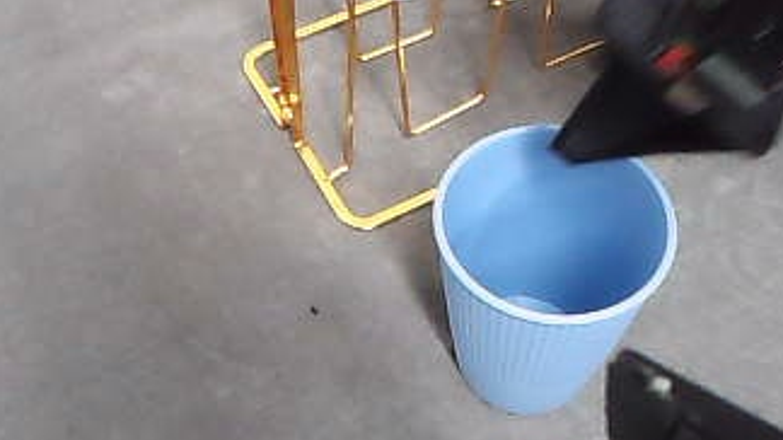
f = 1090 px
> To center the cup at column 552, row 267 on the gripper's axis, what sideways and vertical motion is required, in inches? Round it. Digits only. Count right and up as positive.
(5, -5)
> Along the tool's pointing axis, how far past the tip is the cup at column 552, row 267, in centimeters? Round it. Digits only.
31
